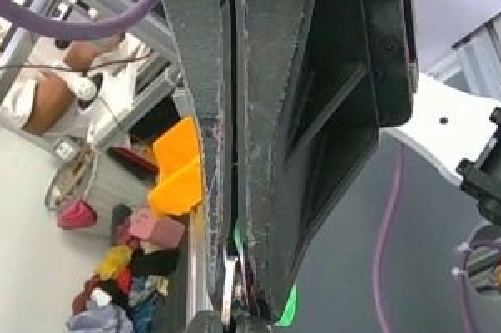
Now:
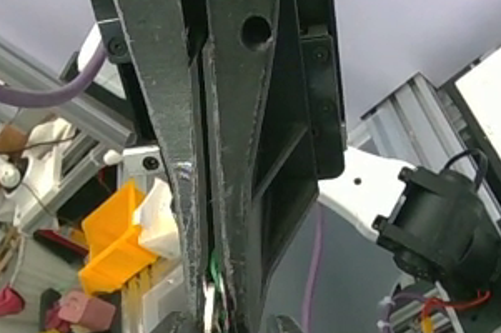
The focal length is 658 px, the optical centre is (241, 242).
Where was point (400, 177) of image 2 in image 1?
[491, 118]
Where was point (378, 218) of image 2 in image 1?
[463, 162]
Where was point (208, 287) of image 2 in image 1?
moved
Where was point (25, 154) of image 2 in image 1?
[99, 70]
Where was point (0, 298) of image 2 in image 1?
[74, 211]
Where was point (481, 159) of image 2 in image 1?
out of view
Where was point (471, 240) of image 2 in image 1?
out of view
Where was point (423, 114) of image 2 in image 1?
out of view
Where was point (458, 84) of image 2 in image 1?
out of view
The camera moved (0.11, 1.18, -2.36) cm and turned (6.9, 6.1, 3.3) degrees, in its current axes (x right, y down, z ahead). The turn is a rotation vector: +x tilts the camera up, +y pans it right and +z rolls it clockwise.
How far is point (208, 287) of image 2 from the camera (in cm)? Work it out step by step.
Match in image 1: it moved, so can't triangulate
Depth by eye ≈ 16.3 cm
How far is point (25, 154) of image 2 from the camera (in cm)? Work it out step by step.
Match in image 1: (99, 70)
Lens distortion: small
Corrected for the turn = (99, 70) rotated by (-6.9, -6.1, -3.3) degrees = (20, 159)
Disparity in x = 20 − 25 = -5 px, too small to triangulate
Depth by eye ≈ 146.0 cm
